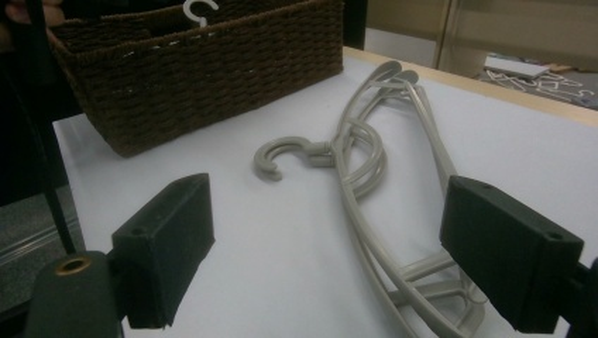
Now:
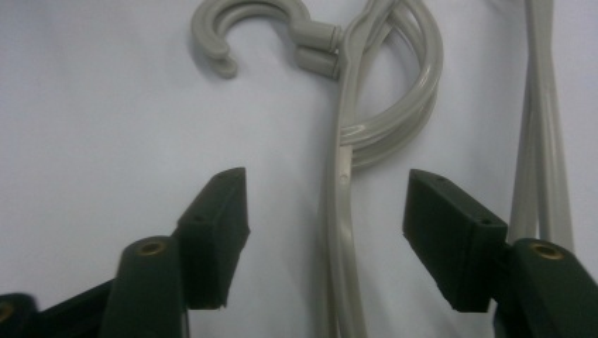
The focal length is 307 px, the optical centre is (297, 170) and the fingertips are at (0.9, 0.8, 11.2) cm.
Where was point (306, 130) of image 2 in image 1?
[326, 191]
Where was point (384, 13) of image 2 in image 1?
[347, 132]
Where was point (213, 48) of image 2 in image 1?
[268, 165]
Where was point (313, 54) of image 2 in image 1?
[318, 157]
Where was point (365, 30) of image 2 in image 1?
[340, 140]
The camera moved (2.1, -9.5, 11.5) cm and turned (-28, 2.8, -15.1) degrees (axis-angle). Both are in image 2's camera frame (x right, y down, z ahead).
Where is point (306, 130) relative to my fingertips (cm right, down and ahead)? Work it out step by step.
In image 1: (326, 191)
Lens distortion: small
Without the rotation = (326, 191) rotated by (28, -2.8, 15.1) degrees = (327, 41)
Parallax in y = 41 - 130 = -89 px
Pixels from centre = 41 - 170 = -129 px
Depth = (focal length * move down - pixels from centre * move ahead) / parallax = (307 * (-9.5) - (-129) * 11.5) / (-89) = (-2916.5 - (-1483.5)) / (-89) = -1433 / (-89) = 16.1 cm
Right of the camera = (x - centre x) * depth / focal length = (306 - 297) * 16.1 / 307 = 0.5 cm
Down from the camera = (y - centre y) * depth / focal length = (130 - 170) * 16.1 / 307 = -2.1 cm
Offset = (right, down, depth) - fingertips = (0.5, -2.1, 16.1) - (0.9, 0.8, 11.2) = (-0.4, -2.9, 4.9) cm
Is that point where the fingertips would close? no
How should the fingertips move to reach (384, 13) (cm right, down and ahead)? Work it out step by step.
In image 1: (347, 132)
Lens distortion: small
Without the rotation = (347, 132) rotated by (28, -2.8, 15.1) degrees = (372, -25)
Parallax in y = -25 - 13 = -38 px
Pixels from centre = -25 - 170 = -195 px
Depth = (focal length * move down - pixels from centre * move ahead) / parallax = (307 * (-9.5) - (-195) * 11.5) / (-38) = (-2916.5 - (-2242.5)) / (-38) = -674 / (-38) = 17.7 cm
Right of the camera = (x - centre x) * depth / focal length = (384 - 297) * 17.7 / 307 = 5.0 cm
Down from the camera = (y - centre y) * depth / focal length = (13 - 170) * 17.7 / 307 = -9.1 cm
Offset = (right, down, depth) - fingertips = (5.0, -9.1, 17.7) - (0.9, 0.8, 11.2) = (4.1, -9.9, 6.5) cm
Is that point where the fingertips would close? no
